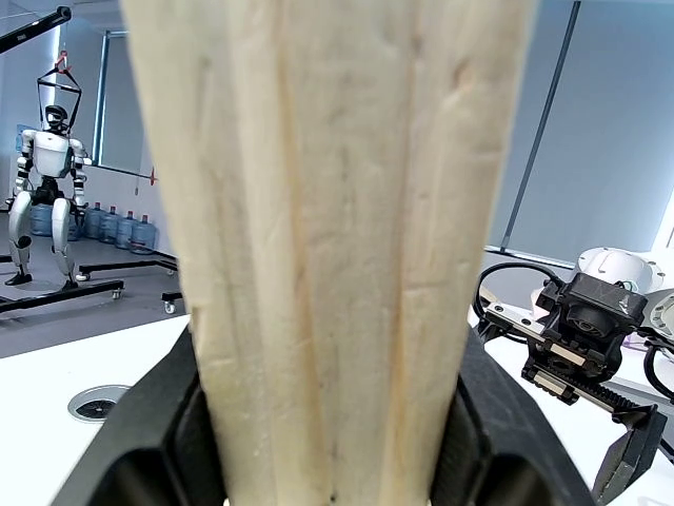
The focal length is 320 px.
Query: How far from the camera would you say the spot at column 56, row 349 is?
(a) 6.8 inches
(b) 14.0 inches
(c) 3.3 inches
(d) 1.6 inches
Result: (b) 14.0 inches
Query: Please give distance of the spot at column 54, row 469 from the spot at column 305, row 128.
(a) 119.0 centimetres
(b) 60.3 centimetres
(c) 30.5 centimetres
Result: (c) 30.5 centimetres
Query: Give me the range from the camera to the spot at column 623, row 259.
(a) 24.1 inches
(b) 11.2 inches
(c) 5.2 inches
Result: (b) 11.2 inches
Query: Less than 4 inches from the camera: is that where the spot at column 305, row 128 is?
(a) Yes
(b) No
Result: (a) Yes
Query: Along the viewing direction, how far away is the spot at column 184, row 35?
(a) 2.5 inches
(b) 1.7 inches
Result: (b) 1.7 inches
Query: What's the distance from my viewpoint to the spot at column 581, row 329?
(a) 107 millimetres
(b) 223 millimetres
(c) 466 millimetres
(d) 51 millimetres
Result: (b) 223 millimetres
